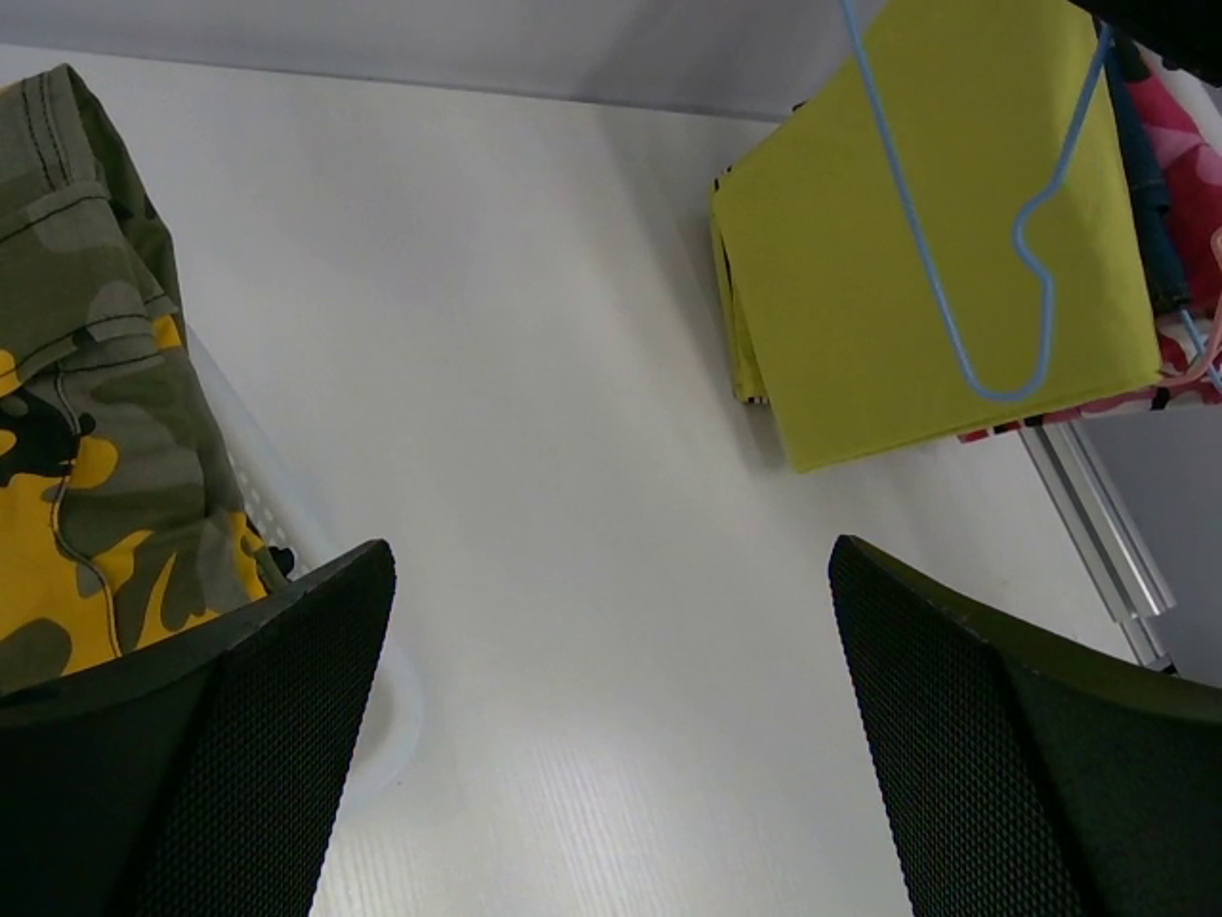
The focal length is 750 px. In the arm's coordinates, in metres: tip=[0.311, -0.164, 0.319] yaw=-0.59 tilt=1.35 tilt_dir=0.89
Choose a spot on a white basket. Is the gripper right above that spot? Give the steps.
White basket: at (392, 725)
Spot straight below the gripper: (426, 698)
Error right in the image: about -0.013 m
Error up in the image: about -0.013 m
Image right, in the arm's axes = (cos(yaw), sin(yaw)) = (cos(-0.59), sin(-0.59)) = (0.831, -0.556)
Image up, in the arm's axes = (-sin(yaw), cos(yaw)) = (0.556, 0.831)
Move = error right * image right + error up * image up = -0.013 * (0.831, -0.556) + (-0.013) * (0.556, 0.831) = (-0.018, -0.004) m
Goal = tip + move = (0.311, -0.164) + (-0.018, -0.004) = (0.293, -0.168) m
Distance to move = sqrt((-0.018)^2 + (-0.004)^2) = 0.018 m
Lined up (within 0.02 m)? 0.018 < 0.02, so yes
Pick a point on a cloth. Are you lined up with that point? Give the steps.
Cloth: at (128, 543)
Spot straight below the gripper: (426, 698)
Error right in the image: about -0.121 m
Error up in the image: about 0.044 m
Image right, in the arm's axes = (cos(yaw), sin(yaw)) = (cos(-0.59), sin(-0.59)) = (0.831, -0.556)
Image up, in the arm's axes = (-sin(yaw), cos(yaw)) = (0.556, 0.831)
Move = error right * image right + error up * image up = -0.121 * (0.831, -0.556) + 0.044 * (0.556, 0.831) = (-0.076, 0.104) m
Goal = tip + move = (0.311, -0.164) + (-0.076, 0.104) = (0.235, -0.060) m
Distance to move = sqrt((-0.076)^2 + 0.104^2) = 0.129 m
Lined up (within 0.02 m)? 0.129 >= 0.02, so no
